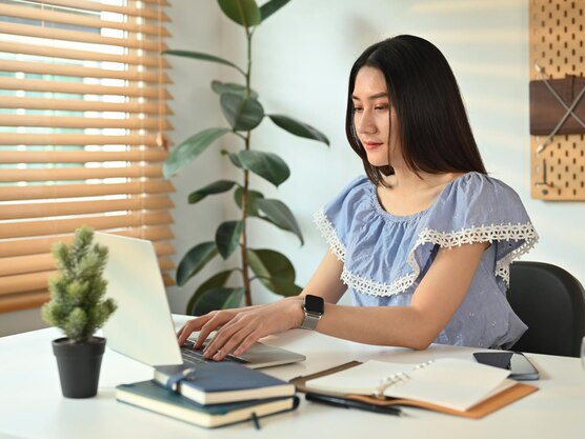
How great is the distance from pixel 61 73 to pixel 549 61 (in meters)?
1.70

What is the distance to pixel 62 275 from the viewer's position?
129cm

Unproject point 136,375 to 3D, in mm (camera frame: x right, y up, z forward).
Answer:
(-259, -258, 1490)

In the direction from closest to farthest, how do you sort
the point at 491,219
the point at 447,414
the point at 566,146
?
1. the point at 447,414
2. the point at 491,219
3. the point at 566,146

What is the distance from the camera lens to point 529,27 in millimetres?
3139

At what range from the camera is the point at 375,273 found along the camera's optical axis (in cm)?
205

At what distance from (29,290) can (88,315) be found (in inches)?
74.8

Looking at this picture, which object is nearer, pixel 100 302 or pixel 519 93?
pixel 100 302

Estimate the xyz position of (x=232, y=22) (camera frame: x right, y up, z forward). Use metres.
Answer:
(-0.26, 0.85, 3.90)

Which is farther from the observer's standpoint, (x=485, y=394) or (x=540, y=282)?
(x=540, y=282)

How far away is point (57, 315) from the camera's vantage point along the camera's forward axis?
4.21 ft

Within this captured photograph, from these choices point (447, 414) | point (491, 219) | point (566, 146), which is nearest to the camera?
point (447, 414)

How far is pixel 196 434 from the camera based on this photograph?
1156 mm

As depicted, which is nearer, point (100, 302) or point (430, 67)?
point (100, 302)

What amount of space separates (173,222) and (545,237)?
1475mm

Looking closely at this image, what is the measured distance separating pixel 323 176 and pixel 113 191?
859 mm

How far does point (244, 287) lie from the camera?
3.54 m

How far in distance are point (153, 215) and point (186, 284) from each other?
15.8 inches

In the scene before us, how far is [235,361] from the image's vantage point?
1522 millimetres

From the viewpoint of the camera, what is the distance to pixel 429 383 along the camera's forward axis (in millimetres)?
1323

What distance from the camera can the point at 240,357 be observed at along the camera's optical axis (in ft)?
5.05

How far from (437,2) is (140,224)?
1.42 m

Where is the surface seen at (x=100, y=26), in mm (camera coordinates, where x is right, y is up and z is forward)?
(-701, 703, 3281)
